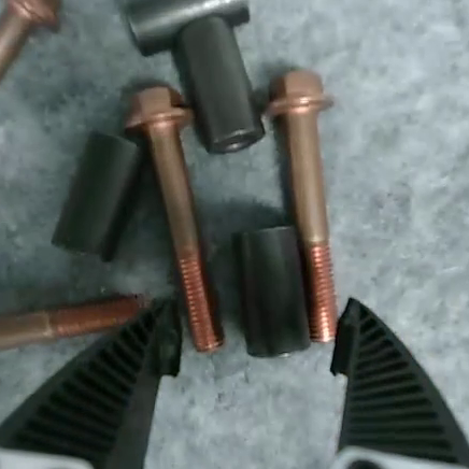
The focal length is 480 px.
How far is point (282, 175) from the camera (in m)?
0.145
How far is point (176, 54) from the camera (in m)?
0.144
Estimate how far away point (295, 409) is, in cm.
13.9
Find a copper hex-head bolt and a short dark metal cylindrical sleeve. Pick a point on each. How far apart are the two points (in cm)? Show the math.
Copper hex-head bolt: pixel (31, 1), depth: about 14.0 cm
Short dark metal cylindrical sleeve: pixel (275, 315), depth: about 12.8 cm
Offset across the image: about 11.2 cm
Depth offset = 14.0 - 12.8 = 1.2 cm
Distance = sqrt(offset across the image^2 + depth offset^2) = sqrt(11.2^2 + 1.2^2) = 11.3 cm
